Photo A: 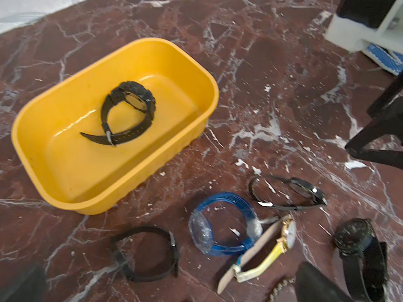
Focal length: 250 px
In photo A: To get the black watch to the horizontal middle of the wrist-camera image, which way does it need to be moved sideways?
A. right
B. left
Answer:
B.
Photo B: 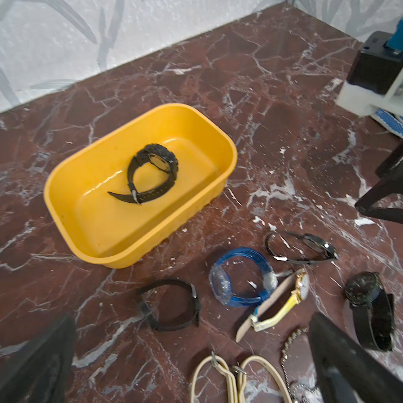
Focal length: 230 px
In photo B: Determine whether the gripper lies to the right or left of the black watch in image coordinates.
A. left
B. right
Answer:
A.
